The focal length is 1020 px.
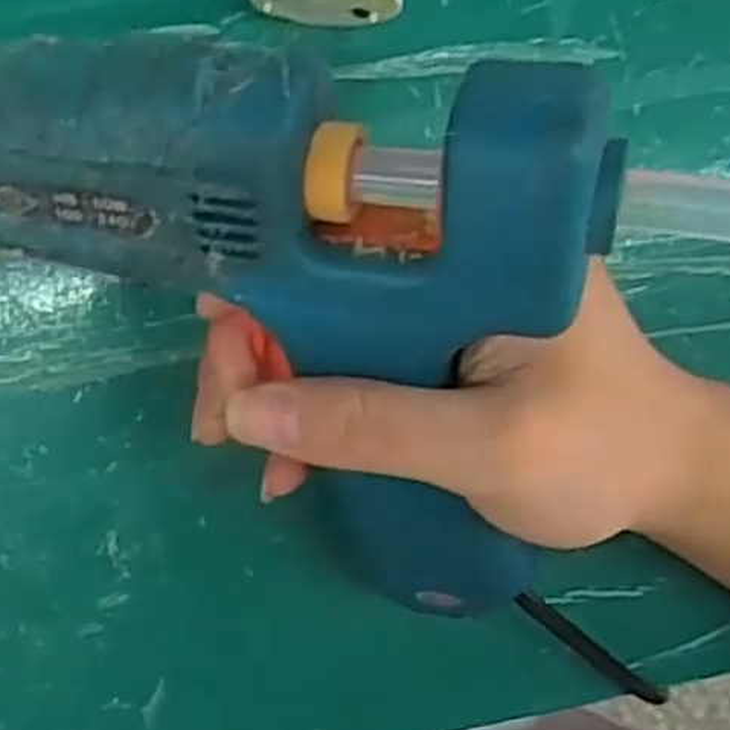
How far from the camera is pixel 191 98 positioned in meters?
0.189

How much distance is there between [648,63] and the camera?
31.7 centimetres

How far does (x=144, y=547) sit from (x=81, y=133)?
14.1 centimetres

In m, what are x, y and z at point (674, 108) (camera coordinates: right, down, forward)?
(0.087, -0.075, 0.320)

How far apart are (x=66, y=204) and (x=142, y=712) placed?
0.548 feet

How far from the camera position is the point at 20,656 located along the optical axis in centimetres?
28.8

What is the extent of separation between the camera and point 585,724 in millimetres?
381

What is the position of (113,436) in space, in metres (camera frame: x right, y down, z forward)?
(-0.074, 0.021, 0.289)

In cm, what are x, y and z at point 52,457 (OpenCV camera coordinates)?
(-9.1, 2.7, 28.5)

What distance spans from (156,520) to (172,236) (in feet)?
0.388

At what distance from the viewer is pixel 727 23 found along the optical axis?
322 mm

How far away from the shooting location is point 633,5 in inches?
12.39

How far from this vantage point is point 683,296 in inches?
12.89

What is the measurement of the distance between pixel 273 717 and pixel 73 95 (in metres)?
0.197

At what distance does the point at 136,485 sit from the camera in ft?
0.956

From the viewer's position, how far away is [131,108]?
0.627ft

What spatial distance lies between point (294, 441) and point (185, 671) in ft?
0.381

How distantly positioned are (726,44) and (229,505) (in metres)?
0.199
